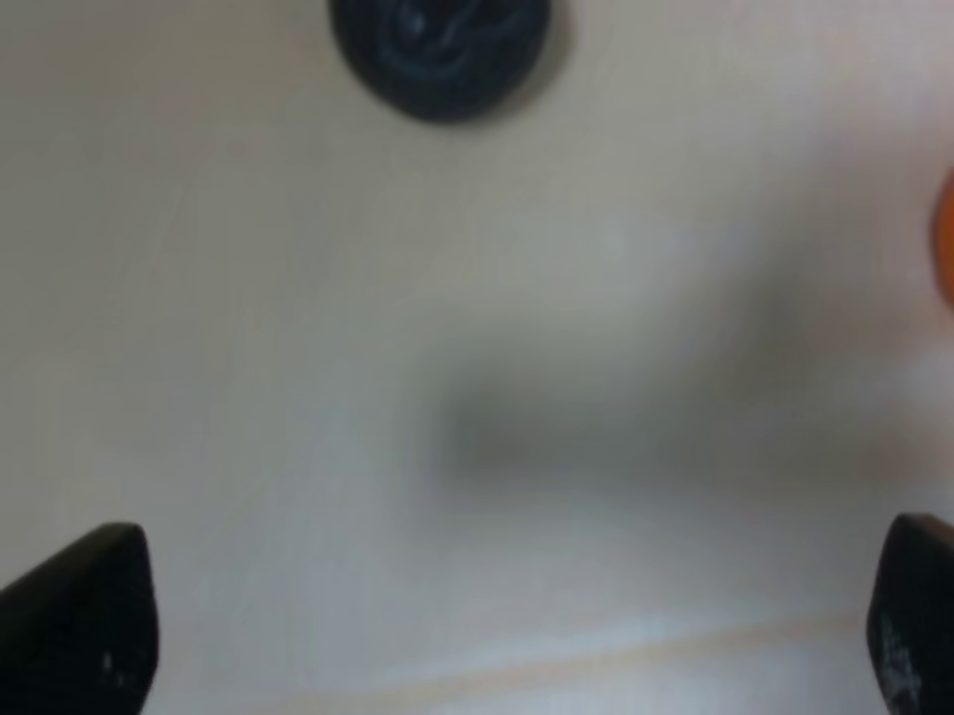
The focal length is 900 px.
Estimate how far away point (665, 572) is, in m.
0.312
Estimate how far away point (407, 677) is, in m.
0.307
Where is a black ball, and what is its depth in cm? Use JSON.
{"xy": [444, 60], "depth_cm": 22.5}
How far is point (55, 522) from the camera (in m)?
0.289
